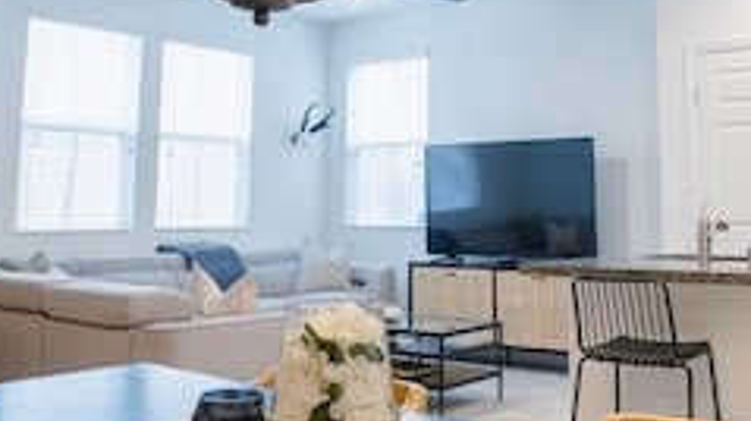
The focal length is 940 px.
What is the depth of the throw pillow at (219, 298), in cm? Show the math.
Edge pixels: (190, 291), (258, 292)
Physical size ≈ 32.8 cm
Size in the image = √((258 - 190)² + (292 - 291)²) = 68 px
Depth = focal length · physical size / size in the image = 940 · 32.8 / 68 = 453.4 cm
